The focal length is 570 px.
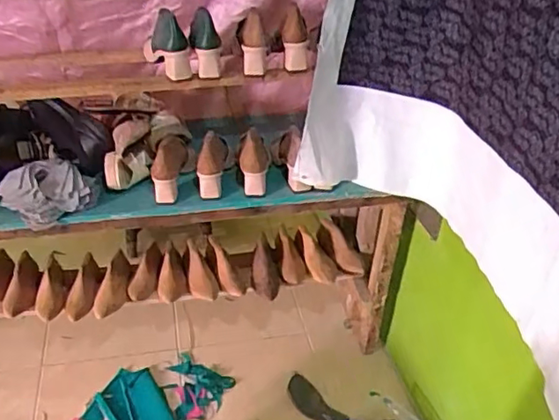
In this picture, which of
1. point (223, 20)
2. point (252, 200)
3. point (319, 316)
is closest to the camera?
point (252, 200)

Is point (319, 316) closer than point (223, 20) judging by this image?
No

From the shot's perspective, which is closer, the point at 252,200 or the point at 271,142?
the point at 252,200

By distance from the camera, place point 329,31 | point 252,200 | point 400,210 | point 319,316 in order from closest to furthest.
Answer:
1. point 329,31
2. point 252,200
3. point 400,210
4. point 319,316

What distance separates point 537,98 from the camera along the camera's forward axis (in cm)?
97.2

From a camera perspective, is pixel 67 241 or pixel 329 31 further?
pixel 67 241

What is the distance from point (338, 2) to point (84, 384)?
4.219 feet

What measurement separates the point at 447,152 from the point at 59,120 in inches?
35.57

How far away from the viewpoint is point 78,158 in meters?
1.352

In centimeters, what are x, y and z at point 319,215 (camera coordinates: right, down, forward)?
(13.1, 1.8, 186.9)

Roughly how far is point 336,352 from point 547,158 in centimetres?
108.2

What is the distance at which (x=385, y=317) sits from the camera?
1.701 meters

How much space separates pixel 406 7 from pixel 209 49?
1.382 ft

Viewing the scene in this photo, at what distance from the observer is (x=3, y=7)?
1.401 meters

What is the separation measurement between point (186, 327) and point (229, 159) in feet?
2.251

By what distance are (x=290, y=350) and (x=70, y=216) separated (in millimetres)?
830

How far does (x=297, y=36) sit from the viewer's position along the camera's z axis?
127.4 cm

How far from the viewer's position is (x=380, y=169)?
1384 millimetres

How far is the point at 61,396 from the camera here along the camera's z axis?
5.392 feet

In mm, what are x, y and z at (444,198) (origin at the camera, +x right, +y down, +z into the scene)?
(381, -26, 1343)

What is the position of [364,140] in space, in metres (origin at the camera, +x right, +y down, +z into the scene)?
(0.198, -0.162, 1.351)

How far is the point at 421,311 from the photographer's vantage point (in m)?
1.611

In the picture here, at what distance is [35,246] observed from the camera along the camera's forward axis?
167.5 cm
